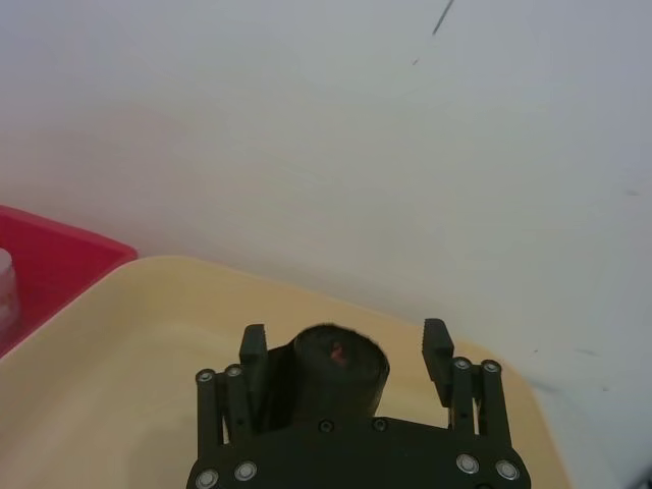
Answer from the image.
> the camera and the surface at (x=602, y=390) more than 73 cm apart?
No
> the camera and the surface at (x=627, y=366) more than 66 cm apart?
No
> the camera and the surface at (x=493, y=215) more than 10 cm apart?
Yes
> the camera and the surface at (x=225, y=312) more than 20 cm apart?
Yes
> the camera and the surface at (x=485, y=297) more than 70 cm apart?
No
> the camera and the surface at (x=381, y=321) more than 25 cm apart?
Yes
